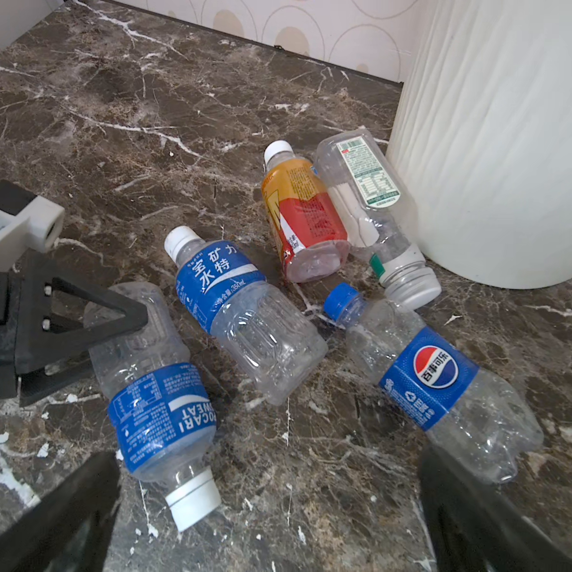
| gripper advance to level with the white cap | 20 cm |
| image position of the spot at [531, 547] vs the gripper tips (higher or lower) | lower |
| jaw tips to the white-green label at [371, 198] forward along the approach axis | 21 cm |
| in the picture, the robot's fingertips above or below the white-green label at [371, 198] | below |
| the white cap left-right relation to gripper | left |
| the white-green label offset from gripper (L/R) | 9 cm right |
